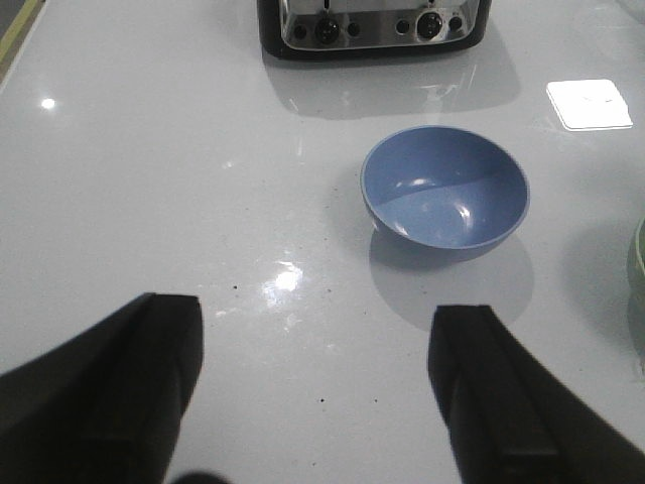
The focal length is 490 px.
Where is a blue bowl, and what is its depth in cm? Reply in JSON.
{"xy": [444, 191], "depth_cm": 46.1}
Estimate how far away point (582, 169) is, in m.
0.48
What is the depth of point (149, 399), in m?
0.08
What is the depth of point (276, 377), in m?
0.36
